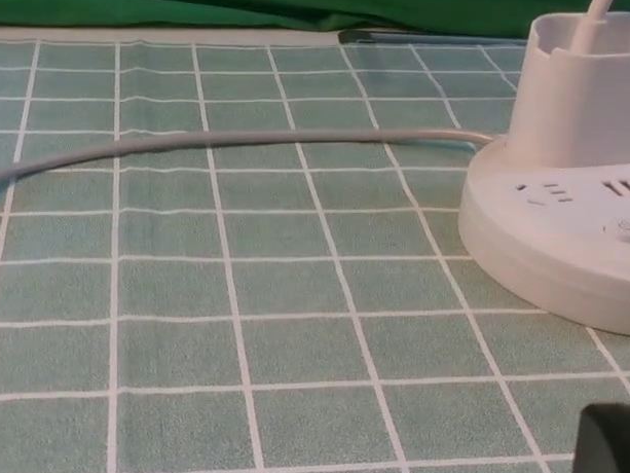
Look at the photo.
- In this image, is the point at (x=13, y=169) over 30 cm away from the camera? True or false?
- true
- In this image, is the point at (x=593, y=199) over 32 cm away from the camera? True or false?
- true
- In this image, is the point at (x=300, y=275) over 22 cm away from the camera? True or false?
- true
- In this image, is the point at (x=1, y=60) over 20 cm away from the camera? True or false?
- true
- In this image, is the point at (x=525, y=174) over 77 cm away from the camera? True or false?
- false
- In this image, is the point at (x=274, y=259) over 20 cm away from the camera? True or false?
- true
